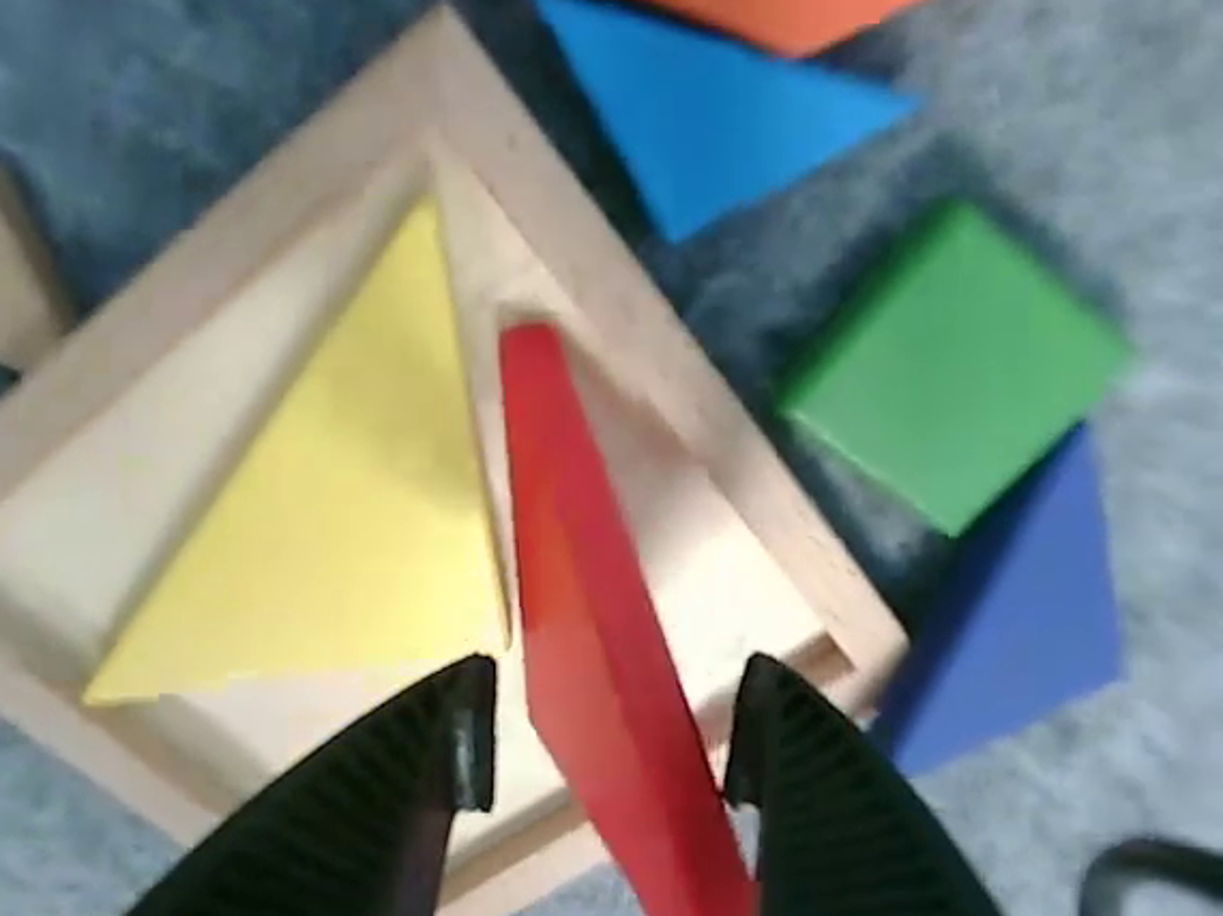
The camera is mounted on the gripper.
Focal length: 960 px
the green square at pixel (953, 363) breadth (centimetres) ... 3.5
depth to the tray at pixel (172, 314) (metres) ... 0.123
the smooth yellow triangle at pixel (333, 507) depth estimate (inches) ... 5.6
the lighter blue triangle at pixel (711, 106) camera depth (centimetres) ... 11.6
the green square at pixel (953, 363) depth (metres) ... 0.129
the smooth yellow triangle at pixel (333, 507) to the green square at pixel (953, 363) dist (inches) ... 3.5
